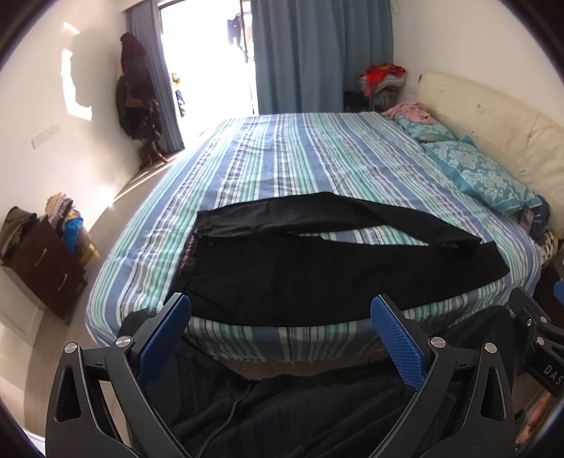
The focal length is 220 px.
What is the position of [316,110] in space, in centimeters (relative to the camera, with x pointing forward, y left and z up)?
(222.2, -42.7, 143.2)

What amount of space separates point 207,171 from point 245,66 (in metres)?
2.67

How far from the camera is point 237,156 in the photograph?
101.3 cm

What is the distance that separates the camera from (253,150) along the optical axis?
3.449 feet

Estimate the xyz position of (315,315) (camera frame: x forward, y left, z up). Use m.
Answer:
(0.385, -0.067, -0.153)

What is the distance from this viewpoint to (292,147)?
3.486ft

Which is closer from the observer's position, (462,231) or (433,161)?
(462,231)

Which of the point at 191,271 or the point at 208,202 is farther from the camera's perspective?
the point at 208,202

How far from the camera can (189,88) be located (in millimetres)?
2654

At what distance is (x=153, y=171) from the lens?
86.42 inches

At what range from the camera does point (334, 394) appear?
0.25 metres

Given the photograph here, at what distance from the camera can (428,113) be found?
116.6cm

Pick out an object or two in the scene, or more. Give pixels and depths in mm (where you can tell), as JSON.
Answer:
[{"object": "dark quilted garment", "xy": [300, 416]}, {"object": "striped bed", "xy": [300, 159], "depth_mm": 946}]

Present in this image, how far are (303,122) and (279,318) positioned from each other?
145.7cm

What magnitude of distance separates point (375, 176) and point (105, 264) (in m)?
1.05

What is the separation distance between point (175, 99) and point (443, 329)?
3300mm

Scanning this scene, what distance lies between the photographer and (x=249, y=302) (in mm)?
402

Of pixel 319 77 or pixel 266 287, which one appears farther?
pixel 319 77
